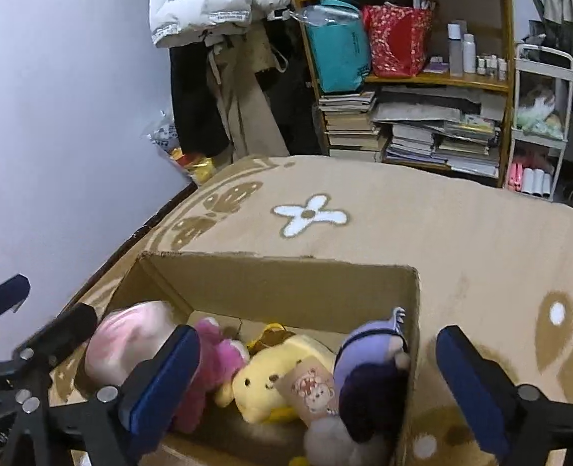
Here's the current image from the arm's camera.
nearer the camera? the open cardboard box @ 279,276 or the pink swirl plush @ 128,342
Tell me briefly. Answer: The pink swirl plush is closest.
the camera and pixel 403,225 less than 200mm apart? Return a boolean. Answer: false
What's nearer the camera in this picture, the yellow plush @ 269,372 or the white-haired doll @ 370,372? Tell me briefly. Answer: the white-haired doll
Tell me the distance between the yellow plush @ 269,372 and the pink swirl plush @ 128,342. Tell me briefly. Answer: The distance is about 112mm.
